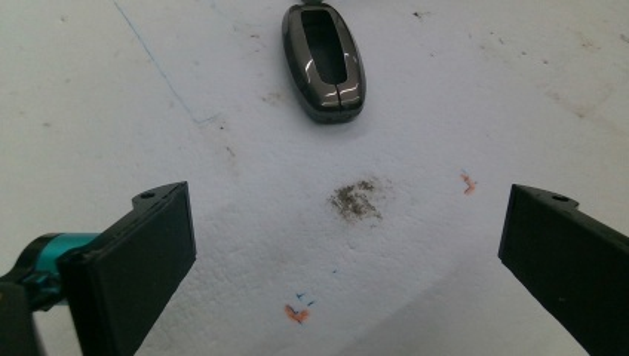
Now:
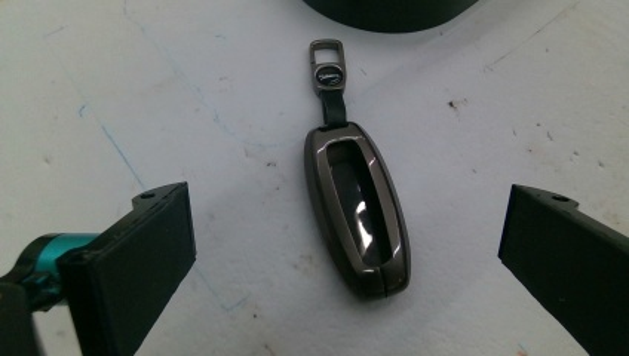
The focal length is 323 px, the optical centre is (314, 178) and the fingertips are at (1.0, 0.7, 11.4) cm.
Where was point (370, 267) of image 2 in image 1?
[328, 88]
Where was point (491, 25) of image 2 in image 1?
out of view
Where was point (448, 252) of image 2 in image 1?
[402, 103]
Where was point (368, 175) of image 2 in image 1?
[334, 31]
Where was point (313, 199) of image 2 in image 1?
[288, 57]
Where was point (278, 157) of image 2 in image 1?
[261, 32]
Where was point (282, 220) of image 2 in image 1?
[258, 70]
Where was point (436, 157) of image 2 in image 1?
[399, 44]
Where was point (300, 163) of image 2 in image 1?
[279, 36]
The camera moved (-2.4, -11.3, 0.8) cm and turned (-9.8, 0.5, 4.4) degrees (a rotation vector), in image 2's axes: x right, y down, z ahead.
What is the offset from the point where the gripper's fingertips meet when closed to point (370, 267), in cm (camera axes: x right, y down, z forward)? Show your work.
Same point in image 1: (328, 88)
Lens distortion: small
With the camera's turn undone = (328, 88) rotated by (9.8, -0.5, -4.4) degrees = (316, 24)
Parallax in y = 24 − 267 = -243 px
Pixels from centre = 24 − 178 = -154 px
Depth = (focal length × move down − pixels from centre × move ahead) ÷ parallax = (323 × (-11.3) − (-154) × 0.8) ÷ (-243) = (-3649.9 − (-123.2)) ÷ (-243) = -3526.7 ÷ (-243) = 14.5 cm
Right of the camera = (x − centre x) × depth ÷ focal length = (370 − 314) × 14.5 ÷ 323 = 2.5 cm
Down from the camera = (y − centre y) × depth ÷ focal length = (267 − 178) × 14.5 ÷ 323 = 4.0 cm
From the fingertips = (right, down, depth) − fingertips = (2.5, 4.0, 14.5) − (1.0, 0.7, 11.4) = (1.5, 3.3, 3.1) cm
Between the fingers? no
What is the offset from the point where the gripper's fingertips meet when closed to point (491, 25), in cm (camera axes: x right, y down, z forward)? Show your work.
Same point in image 1: out of view, so can't triangulate
Depth by eye ≈ 22.1 cm
Right of the camera = (x − centre x) × depth ÷ focal length = (491 − 314) × 22.1 ÷ 323 = 12.1 cm
Down from the camera = (y − centre y) × depth ÷ focal length = (25 − 178) × 22.1 ÷ 323 = -10.5 cm
From the fingertips = (right, down, depth) − fingertips = (12.1, -10.5, 22.1) − (1.0, 0.7, 11.4) = (11.1, -11.2, 10.7) cm
Between the fingers? no
